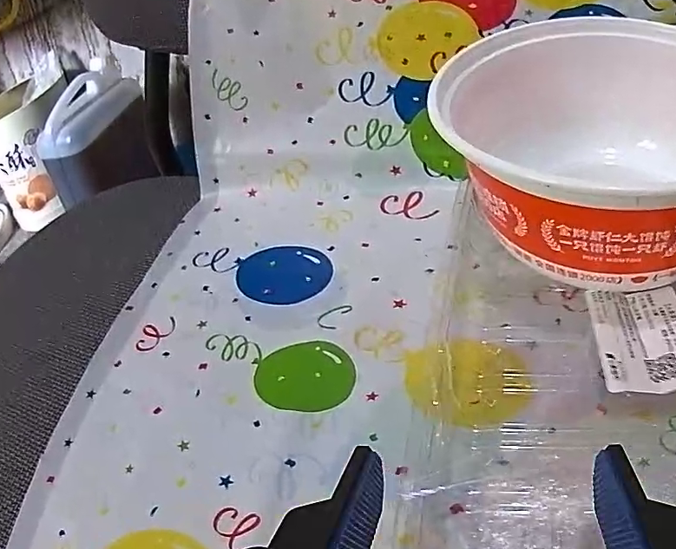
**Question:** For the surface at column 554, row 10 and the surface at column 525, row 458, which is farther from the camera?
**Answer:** the surface at column 554, row 10

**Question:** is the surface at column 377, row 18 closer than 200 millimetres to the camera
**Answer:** no

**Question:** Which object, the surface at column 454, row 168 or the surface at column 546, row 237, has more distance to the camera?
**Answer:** the surface at column 454, row 168

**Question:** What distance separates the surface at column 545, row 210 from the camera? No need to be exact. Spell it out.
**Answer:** one hundred sixty-four millimetres

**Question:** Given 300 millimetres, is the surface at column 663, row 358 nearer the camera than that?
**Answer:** yes

